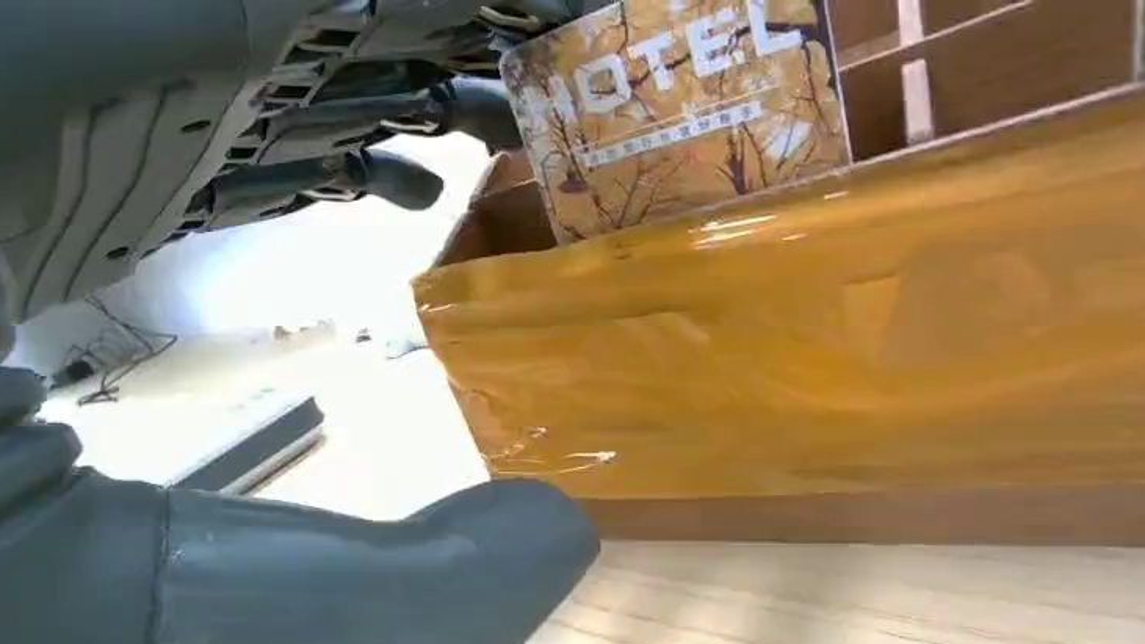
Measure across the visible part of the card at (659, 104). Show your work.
Real size ≈ 5.2 cm
Edge pixels: (526, 143), (827, 56)
Size in pixels = √((827 − 526)² + (143 − 56)²) = 313 px
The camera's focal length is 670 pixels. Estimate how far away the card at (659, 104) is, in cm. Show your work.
Depth = focal length × real size ÷ size in pixels = 670 × 5.2 ÷ 313 = 11.1 cm
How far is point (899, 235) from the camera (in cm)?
9.9
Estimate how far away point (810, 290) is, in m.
0.11
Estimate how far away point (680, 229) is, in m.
0.12
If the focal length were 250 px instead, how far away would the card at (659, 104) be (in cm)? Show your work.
Depth = focal length × real size ÷ size in pixels = 250 × 5.2 ÷ 313 = 4.2 cm
